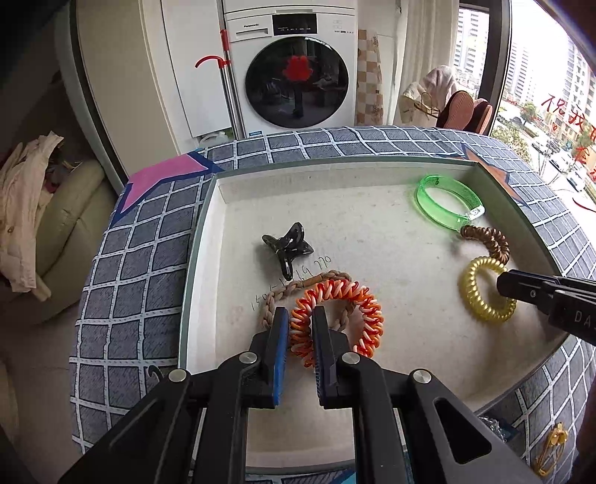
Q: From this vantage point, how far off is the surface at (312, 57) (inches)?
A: 29.7 in
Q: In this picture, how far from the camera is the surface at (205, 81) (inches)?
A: 29.8 in
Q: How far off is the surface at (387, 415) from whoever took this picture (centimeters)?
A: 4.8 cm
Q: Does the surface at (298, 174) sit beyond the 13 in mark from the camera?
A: No
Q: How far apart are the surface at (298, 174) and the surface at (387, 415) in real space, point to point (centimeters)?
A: 18.8 cm
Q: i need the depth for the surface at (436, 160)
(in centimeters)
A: 19.7 cm
